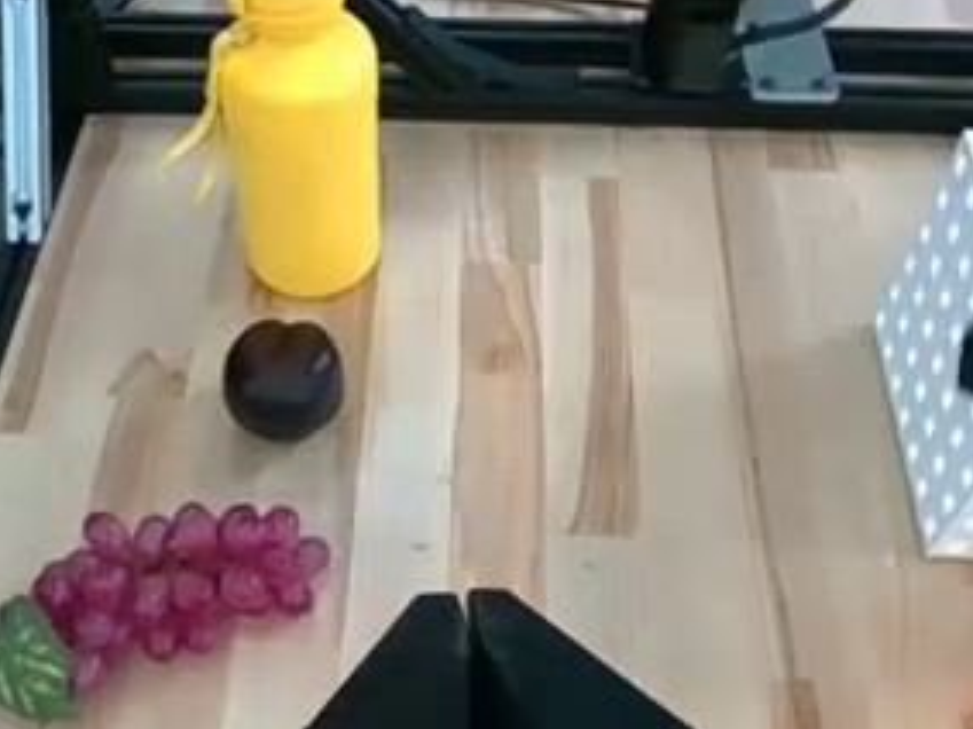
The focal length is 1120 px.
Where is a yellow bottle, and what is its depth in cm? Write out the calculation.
Position in the image: (293, 80)
Edge pixels: (210, 103), (375, 99)
Apparent size = sqrt((375 - 210)^2 + (103 - 99)^2) = 165 px
True size: about 7.5 cm
Distance = focal length * true size / apparent size = 1120 * 7.5 / 165 = 50.9 cm
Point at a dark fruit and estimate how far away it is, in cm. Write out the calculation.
Position in the image: (287, 366)
Edge pixels: (225, 381), (342, 381)
Apparent size = 342 - 225 = 117 px
True size: about 5.3 cm
Distance = focal length * true size / apparent size = 1120 * 5.3 / 117 = 50.7 cm
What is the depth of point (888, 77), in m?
0.664
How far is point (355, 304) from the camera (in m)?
0.588
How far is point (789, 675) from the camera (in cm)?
46.7
